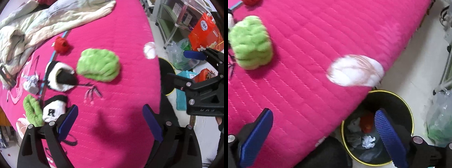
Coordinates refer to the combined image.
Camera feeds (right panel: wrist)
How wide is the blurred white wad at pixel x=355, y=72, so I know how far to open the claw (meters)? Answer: ~0.050 meters
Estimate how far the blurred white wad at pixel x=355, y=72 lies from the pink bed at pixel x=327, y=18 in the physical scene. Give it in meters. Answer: ~0.109 meters
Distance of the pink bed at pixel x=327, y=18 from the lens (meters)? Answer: ~0.242 meters
